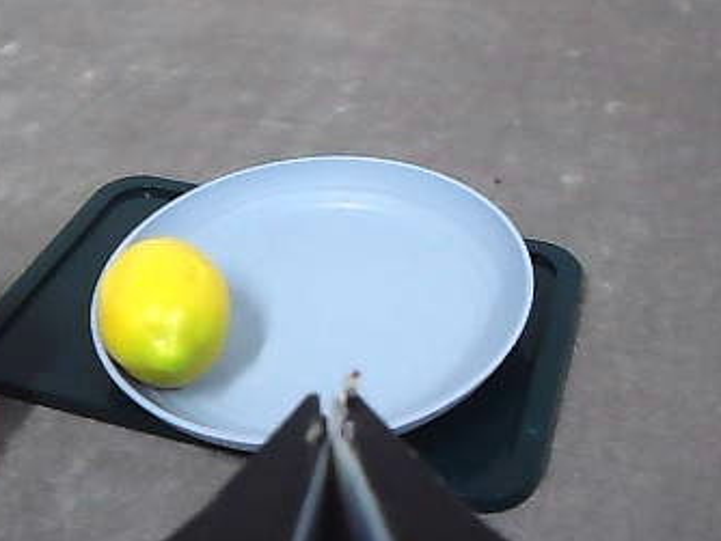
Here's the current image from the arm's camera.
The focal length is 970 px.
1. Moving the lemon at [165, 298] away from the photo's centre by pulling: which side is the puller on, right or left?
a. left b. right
a
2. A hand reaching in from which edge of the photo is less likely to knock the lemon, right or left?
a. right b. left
a
